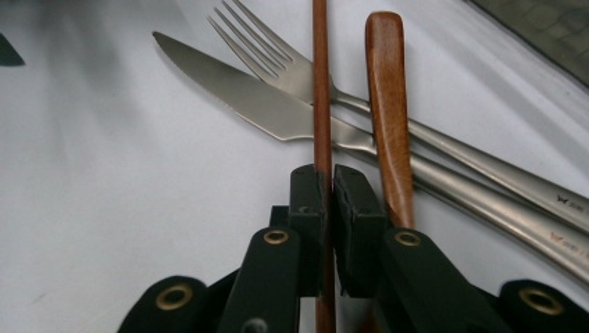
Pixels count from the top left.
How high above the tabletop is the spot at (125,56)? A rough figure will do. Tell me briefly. It's 0mm up.
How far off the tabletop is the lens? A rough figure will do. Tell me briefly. It's 114mm up.
